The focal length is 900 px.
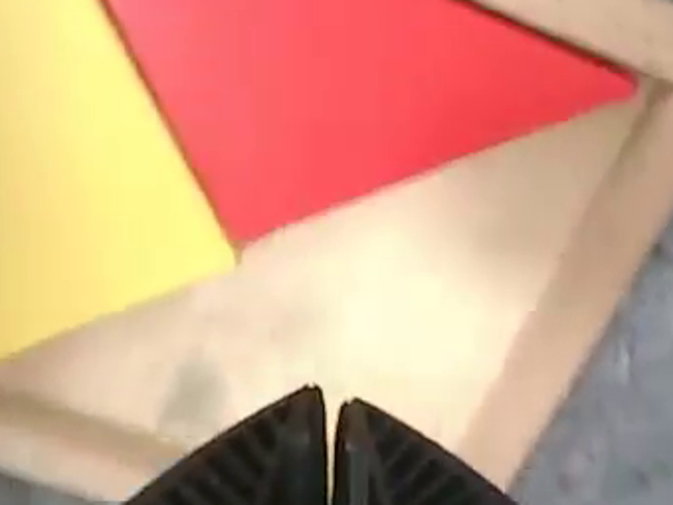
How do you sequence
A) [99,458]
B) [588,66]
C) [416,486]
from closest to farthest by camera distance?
1. [416,486]
2. [588,66]
3. [99,458]

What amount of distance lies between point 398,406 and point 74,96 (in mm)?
84

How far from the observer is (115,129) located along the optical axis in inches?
5.96

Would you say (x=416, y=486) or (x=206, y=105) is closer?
(x=416, y=486)

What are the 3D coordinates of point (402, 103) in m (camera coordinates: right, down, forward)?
(0.011, -0.024, 0.147)

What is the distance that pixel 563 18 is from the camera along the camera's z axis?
141 mm

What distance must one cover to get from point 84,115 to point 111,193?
1.4 centimetres

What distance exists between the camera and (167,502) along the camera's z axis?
0.103 metres

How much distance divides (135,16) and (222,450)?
7.1cm

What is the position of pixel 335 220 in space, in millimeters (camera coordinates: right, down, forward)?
(0, -6, 162)

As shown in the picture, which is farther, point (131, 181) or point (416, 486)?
point (131, 181)

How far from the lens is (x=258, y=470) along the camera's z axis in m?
0.111

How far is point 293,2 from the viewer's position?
0.141 m

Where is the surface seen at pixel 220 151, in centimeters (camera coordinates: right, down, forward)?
(-2.0, -1.7, 15.3)

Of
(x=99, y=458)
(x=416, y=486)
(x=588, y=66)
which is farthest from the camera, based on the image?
(x=99, y=458)

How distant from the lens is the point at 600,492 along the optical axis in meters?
0.188

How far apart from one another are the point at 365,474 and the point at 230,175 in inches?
2.43

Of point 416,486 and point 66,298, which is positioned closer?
point 416,486

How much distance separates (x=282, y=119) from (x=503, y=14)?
0.129 ft

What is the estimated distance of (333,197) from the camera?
15.5 centimetres

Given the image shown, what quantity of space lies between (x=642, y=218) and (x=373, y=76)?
54 mm

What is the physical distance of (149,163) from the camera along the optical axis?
153 mm

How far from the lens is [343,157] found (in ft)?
0.497
